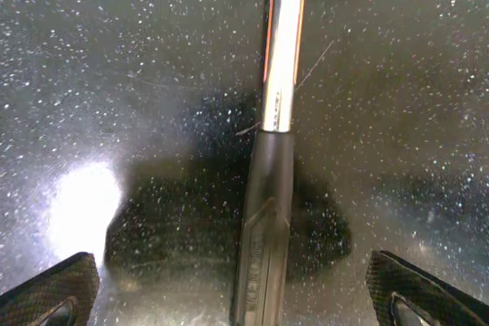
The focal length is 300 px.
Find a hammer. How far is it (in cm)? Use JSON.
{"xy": [271, 182], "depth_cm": 10.0}
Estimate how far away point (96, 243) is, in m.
0.11
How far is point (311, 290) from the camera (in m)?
0.12
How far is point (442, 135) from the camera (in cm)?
11.0
